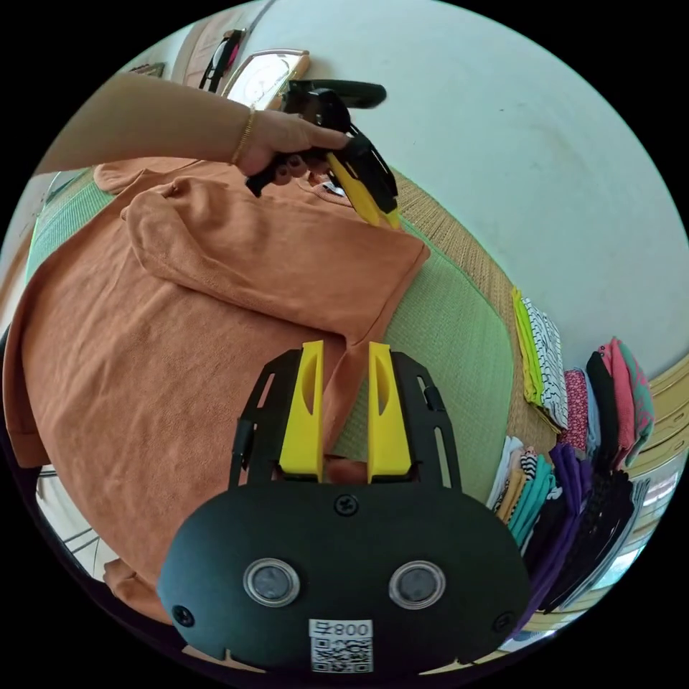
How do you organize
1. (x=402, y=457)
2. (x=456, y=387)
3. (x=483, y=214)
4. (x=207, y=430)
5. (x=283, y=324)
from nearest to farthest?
(x=402, y=457)
(x=207, y=430)
(x=283, y=324)
(x=456, y=387)
(x=483, y=214)

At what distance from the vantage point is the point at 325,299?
0.754 feet

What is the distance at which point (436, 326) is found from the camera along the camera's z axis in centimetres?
30.9

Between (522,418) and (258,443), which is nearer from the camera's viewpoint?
(258,443)

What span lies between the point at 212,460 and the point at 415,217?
59.9 cm

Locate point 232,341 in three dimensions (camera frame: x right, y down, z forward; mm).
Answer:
(-116, -7, 183)

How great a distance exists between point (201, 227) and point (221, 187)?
0.371 feet

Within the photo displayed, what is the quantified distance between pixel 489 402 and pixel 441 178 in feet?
2.187

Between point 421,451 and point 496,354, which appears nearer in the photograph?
point 421,451

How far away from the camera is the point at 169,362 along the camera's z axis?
0.149 metres

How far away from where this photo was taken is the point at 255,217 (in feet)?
0.775

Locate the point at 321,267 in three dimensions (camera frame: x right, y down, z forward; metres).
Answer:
(-0.033, -0.106, 0.246)

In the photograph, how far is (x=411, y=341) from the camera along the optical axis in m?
0.277

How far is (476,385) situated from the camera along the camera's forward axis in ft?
1.004

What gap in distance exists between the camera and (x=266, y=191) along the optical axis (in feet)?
0.883

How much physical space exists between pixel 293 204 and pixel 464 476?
0.500m

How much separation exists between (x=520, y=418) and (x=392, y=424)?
49.8cm

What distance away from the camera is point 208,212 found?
0.210m

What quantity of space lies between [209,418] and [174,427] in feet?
0.118

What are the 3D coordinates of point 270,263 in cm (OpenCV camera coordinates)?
(-9.5, -10.5, 22.4)

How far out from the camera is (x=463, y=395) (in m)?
0.285

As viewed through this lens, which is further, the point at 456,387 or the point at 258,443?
the point at 456,387

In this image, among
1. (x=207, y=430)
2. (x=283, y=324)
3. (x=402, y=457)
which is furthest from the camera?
(x=283, y=324)
